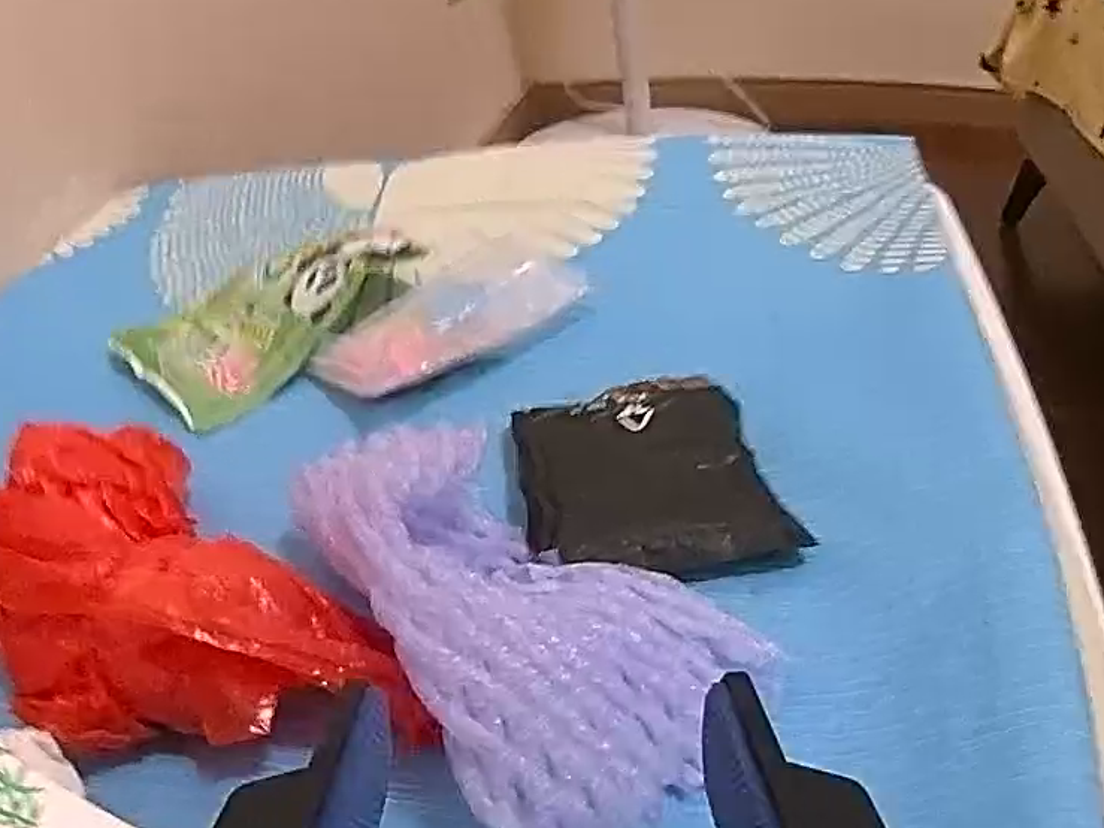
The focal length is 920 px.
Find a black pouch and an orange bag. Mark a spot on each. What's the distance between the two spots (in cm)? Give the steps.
Black pouch: pixel (644, 476), depth ≈ 25.6 cm
Orange bag: pixel (121, 623), depth ≈ 17.9 cm
Gap in the image plane ≈ 12.2 cm
Depth gap = 25.6 − 17.9 = 7.7 cm
Total distance = √(gap in the image plane² + depth gap²) = √(12.2² + 7.7²) = 14.4 cm
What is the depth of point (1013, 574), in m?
0.199
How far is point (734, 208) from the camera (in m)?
0.382
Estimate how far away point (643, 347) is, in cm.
31.1
